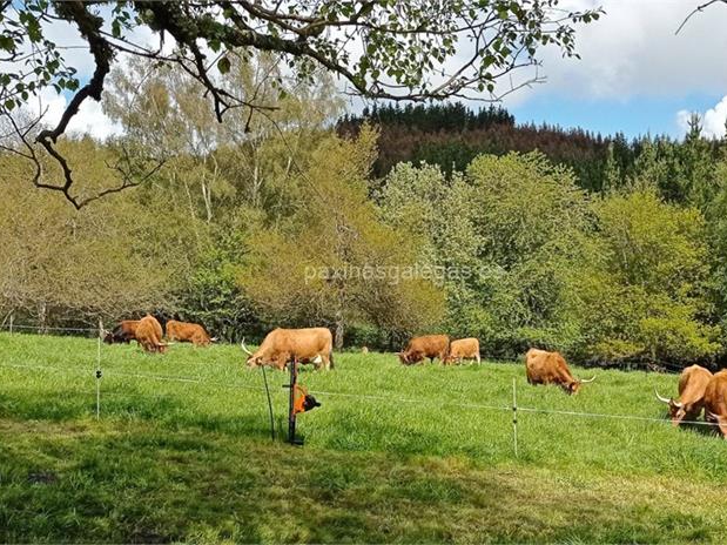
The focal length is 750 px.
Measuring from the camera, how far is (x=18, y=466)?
291 inches

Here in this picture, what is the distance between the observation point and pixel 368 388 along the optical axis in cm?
1405

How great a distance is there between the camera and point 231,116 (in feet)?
106

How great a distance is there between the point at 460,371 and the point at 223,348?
895 centimetres

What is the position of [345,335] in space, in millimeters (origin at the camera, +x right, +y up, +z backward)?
(-880, -3222, -38356)

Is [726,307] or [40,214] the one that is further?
[726,307]

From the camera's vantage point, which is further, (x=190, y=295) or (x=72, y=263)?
(x=190, y=295)

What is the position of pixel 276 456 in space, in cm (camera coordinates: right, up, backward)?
(-100, -212, -866)

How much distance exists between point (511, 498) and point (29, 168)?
29309 mm

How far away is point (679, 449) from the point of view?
376 inches

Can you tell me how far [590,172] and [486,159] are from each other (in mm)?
19006

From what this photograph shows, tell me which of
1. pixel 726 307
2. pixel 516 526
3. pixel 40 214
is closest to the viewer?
pixel 516 526

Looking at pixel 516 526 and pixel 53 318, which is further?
pixel 53 318

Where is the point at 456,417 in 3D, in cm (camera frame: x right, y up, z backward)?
(140, -218, -1114)

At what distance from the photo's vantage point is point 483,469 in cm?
870

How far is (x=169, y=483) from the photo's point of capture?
723cm

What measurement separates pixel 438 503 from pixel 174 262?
102 feet

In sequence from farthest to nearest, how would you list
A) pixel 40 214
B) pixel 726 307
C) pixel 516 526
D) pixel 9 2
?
1. pixel 726 307
2. pixel 40 214
3. pixel 516 526
4. pixel 9 2

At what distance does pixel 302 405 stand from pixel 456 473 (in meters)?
2.25

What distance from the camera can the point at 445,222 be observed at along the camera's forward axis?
128 ft

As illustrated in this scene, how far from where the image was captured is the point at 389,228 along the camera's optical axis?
33.9m

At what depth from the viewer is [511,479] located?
323 inches

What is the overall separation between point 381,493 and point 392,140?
217 ft
